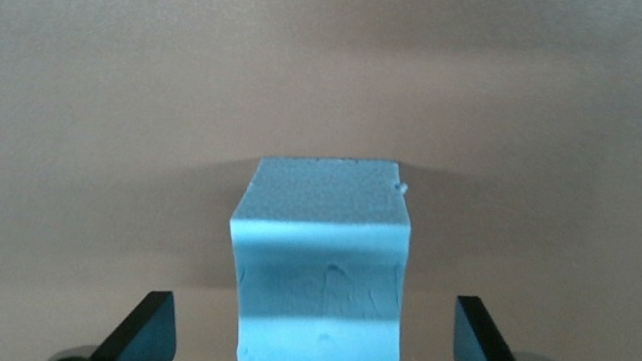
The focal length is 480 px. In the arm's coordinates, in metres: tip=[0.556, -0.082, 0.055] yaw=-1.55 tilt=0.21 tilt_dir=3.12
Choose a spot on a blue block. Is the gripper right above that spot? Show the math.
Blue block: pixel (318, 267)
Where the gripper would land: (315, 323)
Offset right in the picture: about 0.003 m
Offset up in the picture: about 0.026 m
Picture right, in the arm's axes = (cos(yaw), sin(yaw)) = (cos(-1.55), sin(-1.55)) = (0.021, -1.000)
Picture up, in the arm's axes = (-sin(yaw), cos(yaw)) = (1.000, 0.021)
Move = offset right * picture right + offset up * picture up = 0.003 * (0.021, -1.000) + 0.026 * (1.000, 0.021) = (0.026, -0.002) m
Goal = tip + move = (0.556, -0.082) + (0.026, -0.002) = (0.582, -0.084) m
Distance to move = sqrt(0.026^2 + (-0.002)^2) = 0.026 m
Lined up (within 0.02 m)? 0.026 >= 0.02, so no
